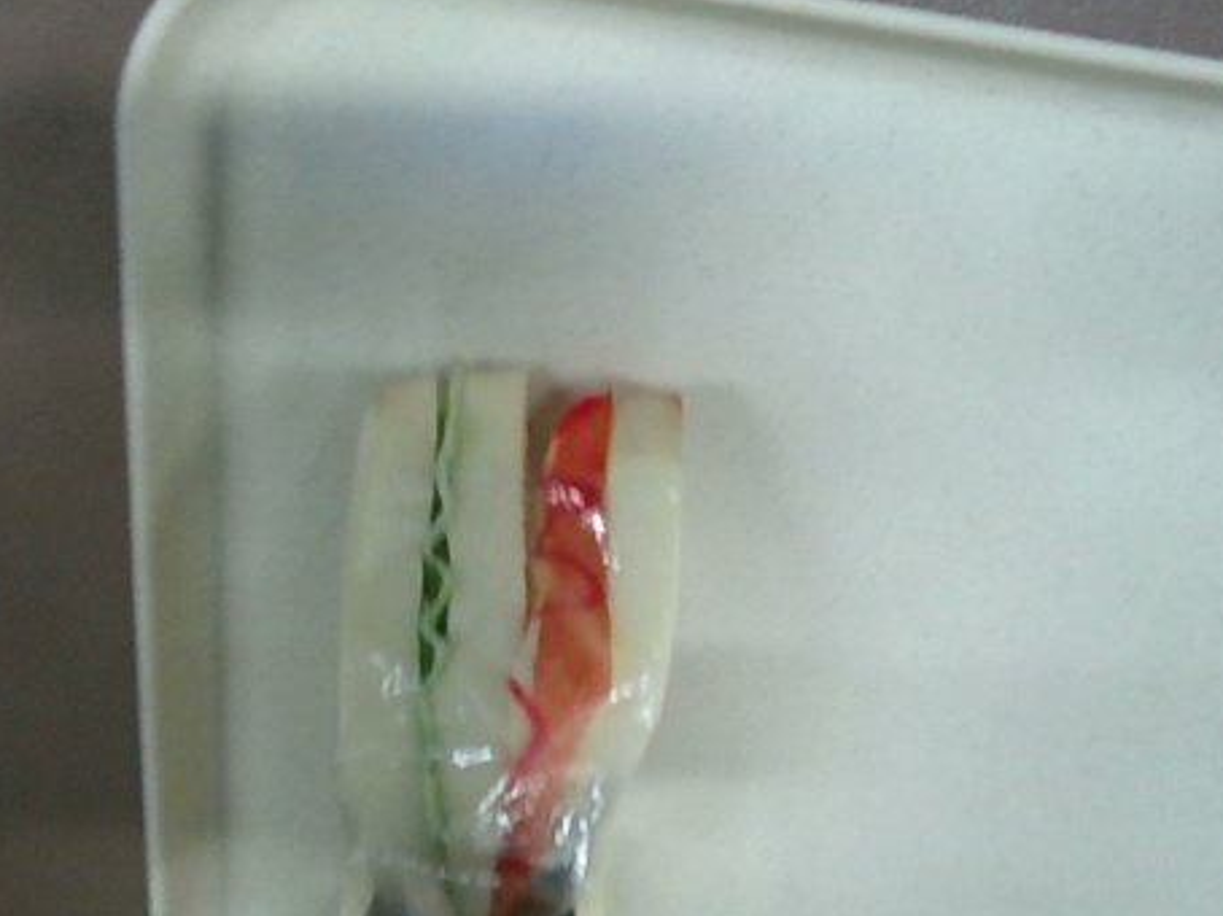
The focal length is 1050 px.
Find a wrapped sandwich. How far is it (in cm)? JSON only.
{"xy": [513, 626], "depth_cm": 13.9}
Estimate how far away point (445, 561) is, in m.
0.141
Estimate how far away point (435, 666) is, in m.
0.135
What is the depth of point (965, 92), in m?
0.169
